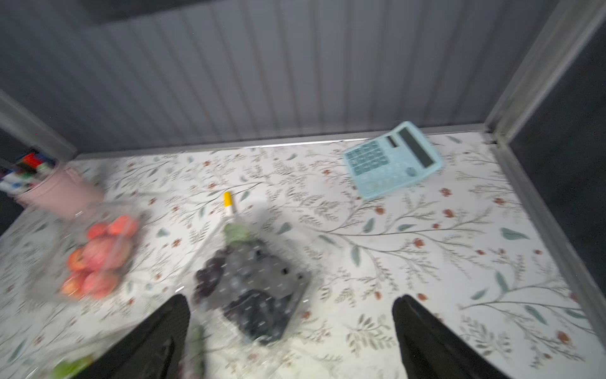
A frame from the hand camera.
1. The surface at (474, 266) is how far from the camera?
It's 12.1 in away.
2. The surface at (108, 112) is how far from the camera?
It's 22.3 in away.
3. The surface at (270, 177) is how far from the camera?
It's 18.7 in away.
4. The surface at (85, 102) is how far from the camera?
It's 21.5 in away.
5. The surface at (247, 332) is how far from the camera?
It's 10.0 in away.
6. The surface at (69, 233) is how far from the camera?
It's 18.3 in away.
